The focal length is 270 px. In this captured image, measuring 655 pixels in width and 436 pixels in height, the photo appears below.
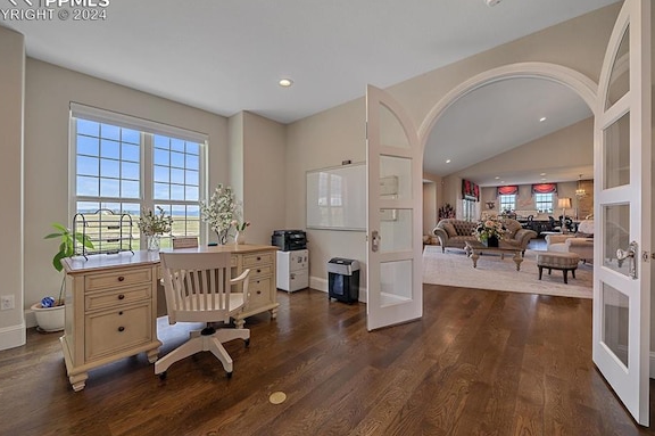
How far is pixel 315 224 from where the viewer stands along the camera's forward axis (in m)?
4.21

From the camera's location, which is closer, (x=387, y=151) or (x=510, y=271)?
(x=387, y=151)

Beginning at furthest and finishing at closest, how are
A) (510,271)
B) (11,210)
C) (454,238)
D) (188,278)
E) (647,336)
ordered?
(454,238)
(510,271)
(11,210)
(188,278)
(647,336)

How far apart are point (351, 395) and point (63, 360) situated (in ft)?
7.48

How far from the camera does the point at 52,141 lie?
2.87 m

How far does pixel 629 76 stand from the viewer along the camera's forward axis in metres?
1.51

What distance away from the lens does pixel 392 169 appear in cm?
283

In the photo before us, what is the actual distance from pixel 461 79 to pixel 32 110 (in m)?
4.37

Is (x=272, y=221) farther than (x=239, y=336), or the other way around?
(x=272, y=221)

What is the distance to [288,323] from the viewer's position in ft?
9.23

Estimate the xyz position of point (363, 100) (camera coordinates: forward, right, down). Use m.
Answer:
(3.62, 0.49, -1.57)

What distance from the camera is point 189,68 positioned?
2954mm

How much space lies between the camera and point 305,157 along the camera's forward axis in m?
4.35

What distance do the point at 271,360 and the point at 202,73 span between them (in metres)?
3.05

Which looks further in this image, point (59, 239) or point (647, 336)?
point (59, 239)

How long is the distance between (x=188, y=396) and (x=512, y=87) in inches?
238

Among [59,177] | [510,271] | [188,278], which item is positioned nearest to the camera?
[188,278]

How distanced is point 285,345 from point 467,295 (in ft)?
9.03

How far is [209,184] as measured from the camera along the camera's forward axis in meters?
4.14

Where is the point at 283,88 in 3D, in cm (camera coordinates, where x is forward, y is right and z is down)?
(340, -54, -162)

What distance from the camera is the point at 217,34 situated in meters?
2.40

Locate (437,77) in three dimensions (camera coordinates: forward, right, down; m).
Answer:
(2.96, 1.21, -1.53)

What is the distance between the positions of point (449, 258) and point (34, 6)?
751 cm
